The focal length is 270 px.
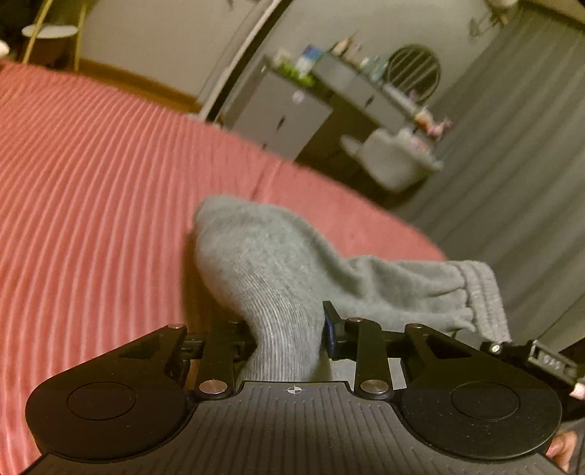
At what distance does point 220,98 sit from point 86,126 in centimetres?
120.5

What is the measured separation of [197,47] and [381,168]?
1.255 meters

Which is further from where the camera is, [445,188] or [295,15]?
[445,188]

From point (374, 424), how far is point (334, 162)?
65.20 inches

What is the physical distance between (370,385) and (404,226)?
2.390ft

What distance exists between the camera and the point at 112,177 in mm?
245

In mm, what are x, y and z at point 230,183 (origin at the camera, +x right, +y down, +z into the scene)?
(-88, -81, 364)

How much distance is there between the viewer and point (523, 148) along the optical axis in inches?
42.01

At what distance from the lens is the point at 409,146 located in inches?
49.28

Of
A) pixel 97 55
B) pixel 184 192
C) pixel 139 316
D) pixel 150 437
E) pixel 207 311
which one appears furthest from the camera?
pixel 97 55

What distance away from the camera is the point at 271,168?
0.459 meters

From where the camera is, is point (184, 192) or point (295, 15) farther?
point (295, 15)

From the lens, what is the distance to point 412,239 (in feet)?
2.257

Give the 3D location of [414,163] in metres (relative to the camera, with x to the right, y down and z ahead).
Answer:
(0.620, -0.409, 1.293)

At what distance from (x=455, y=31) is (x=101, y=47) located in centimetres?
227.6

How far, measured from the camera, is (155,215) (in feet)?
0.836

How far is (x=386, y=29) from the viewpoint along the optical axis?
1236 mm

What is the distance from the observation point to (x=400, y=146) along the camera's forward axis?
1.256 meters

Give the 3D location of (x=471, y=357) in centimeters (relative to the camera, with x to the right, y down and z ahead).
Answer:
(5.3, 3.4, 6.5)

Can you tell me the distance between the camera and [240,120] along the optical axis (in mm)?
1244

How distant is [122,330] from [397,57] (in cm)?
190.1

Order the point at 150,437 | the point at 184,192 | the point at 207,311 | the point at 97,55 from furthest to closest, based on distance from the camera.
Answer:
the point at 97,55, the point at 184,192, the point at 207,311, the point at 150,437

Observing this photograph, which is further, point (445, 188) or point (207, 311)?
point (445, 188)
